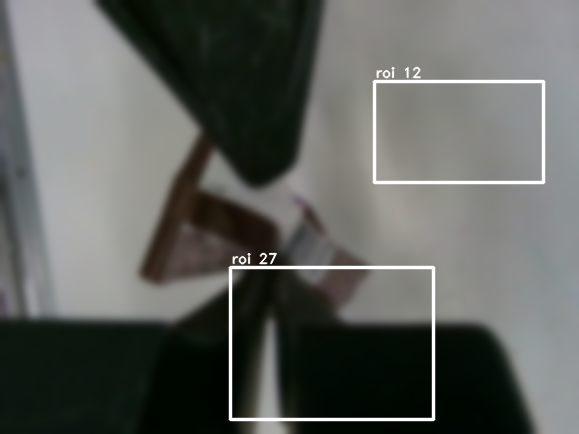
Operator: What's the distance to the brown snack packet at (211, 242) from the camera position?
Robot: 11.6 cm.
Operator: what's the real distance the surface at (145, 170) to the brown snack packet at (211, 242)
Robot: 17.1 cm.
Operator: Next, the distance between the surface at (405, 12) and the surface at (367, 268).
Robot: 16.5 cm.
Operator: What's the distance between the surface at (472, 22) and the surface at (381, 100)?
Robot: 7.0 cm.
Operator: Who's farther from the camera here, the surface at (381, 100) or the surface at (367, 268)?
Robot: The surface at (381, 100).
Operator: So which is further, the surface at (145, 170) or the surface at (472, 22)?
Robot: The surface at (145, 170).
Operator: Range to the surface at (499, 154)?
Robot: 21.6 cm.
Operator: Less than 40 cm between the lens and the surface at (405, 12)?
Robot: Yes.
